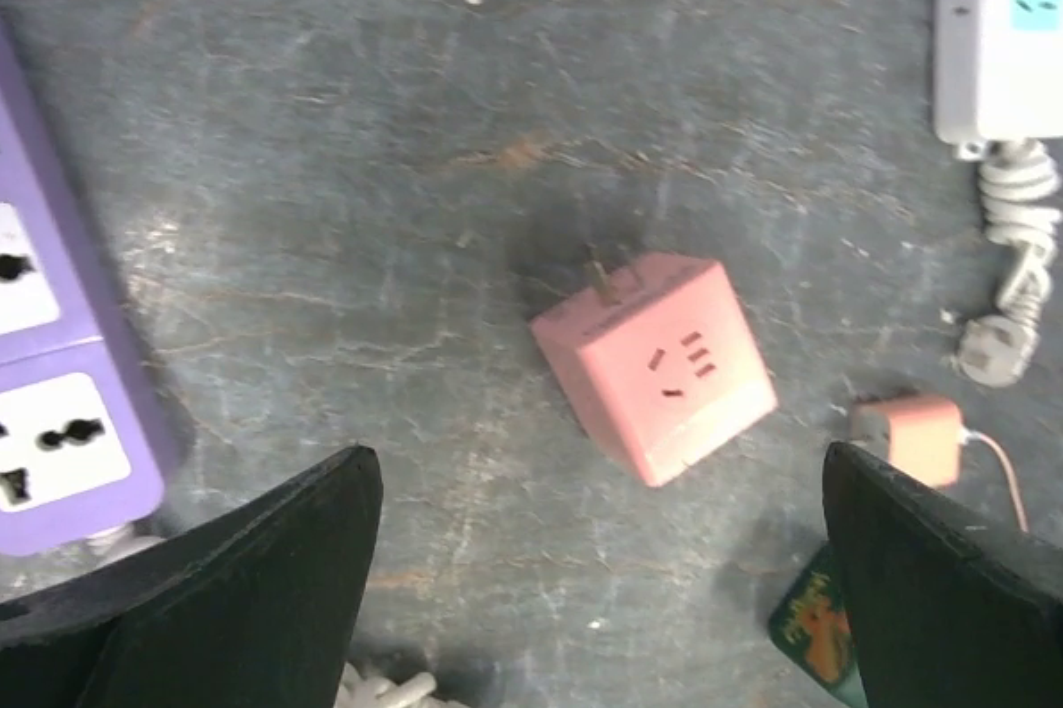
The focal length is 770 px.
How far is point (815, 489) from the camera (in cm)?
37.2
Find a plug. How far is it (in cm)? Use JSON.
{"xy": [644, 339], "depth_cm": 25.4}
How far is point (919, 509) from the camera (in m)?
0.106
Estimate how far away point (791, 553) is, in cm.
37.3
